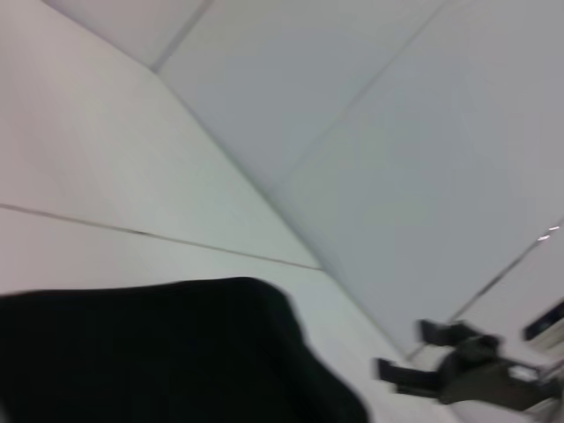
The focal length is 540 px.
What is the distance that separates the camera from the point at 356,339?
2.446 ft

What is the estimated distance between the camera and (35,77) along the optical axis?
0.611 meters

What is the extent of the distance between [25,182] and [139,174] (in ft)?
0.652

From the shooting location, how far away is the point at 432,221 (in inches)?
33.72

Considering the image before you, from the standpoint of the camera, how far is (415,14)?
2.911 feet

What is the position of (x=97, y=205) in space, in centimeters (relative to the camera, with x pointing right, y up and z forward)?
(-16.1, 0.8, 48.6)

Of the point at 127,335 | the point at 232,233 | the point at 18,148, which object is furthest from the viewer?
the point at 232,233

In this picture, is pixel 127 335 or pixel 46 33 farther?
pixel 46 33

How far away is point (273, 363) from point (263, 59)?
0.672 metres

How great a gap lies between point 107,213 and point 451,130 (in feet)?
1.900

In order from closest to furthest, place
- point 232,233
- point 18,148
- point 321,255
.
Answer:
1. point 18,148
2. point 232,233
3. point 321,255

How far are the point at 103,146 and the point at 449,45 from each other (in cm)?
57.1

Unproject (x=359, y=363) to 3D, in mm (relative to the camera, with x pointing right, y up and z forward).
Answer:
(104, -186, 672)

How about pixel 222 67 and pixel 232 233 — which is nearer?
pixel 232 233

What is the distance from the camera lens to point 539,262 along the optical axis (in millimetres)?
783

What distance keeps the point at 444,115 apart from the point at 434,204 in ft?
0.464

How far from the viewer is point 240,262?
25.38 inches

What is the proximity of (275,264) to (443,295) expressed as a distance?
0.938 ft

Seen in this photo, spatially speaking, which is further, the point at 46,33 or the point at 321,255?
the point at 321,255

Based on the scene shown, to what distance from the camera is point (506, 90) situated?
2.699 feet

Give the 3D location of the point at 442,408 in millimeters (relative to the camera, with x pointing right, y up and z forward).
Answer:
(241, -280, 782)

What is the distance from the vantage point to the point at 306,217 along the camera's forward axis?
95.4cm

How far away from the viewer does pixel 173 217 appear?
59.8 centimetres
